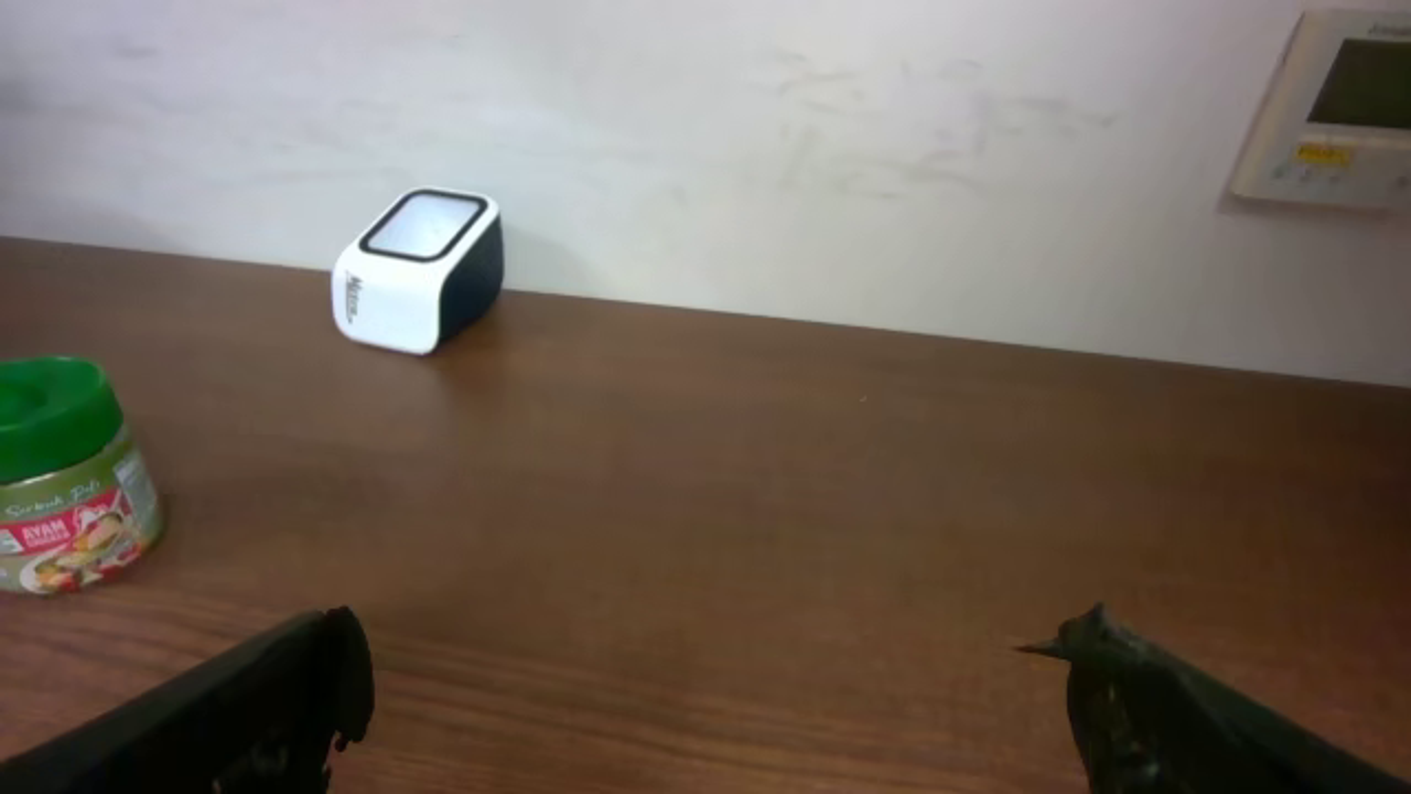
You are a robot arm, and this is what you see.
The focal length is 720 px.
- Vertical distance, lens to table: 24.7 cm
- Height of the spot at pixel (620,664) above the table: 0.0 cm
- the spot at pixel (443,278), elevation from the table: 5.8 cm
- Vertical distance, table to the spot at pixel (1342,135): 19.2 cm
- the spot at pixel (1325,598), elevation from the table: 0.0 cm
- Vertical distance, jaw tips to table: 17.0 cm
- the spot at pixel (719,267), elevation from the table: 4.1 cm
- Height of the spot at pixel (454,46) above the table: 19.6 cm
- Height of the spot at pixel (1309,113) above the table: 20.4 cm
